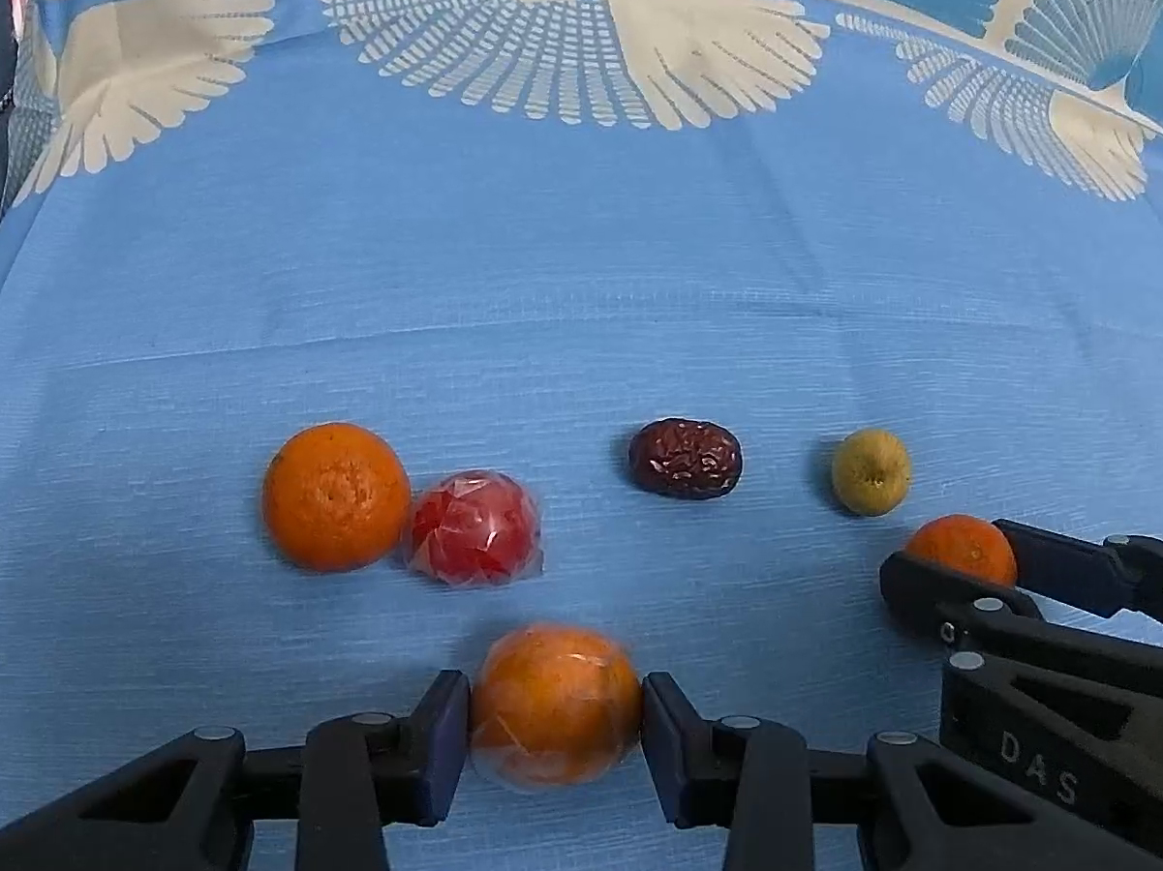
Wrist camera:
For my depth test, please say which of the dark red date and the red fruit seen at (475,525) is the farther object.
the dark red date
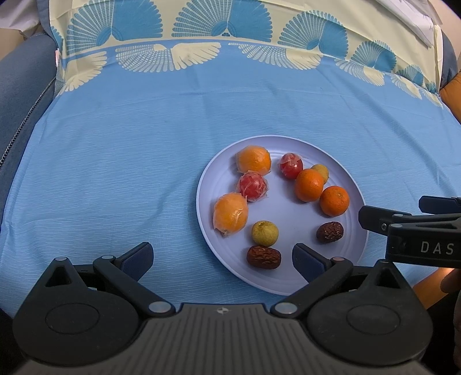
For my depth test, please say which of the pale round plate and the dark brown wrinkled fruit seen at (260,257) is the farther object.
the pale round plate
